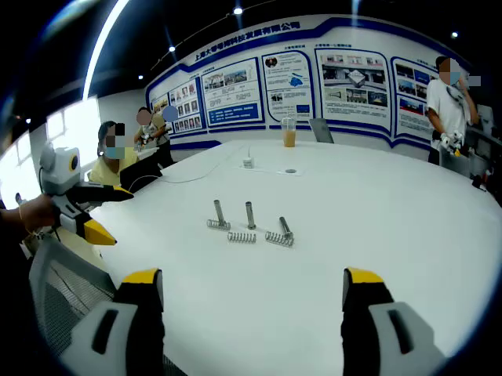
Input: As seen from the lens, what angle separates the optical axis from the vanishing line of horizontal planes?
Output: 26 degrees
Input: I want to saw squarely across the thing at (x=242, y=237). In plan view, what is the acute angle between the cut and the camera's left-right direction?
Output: 76 degrees
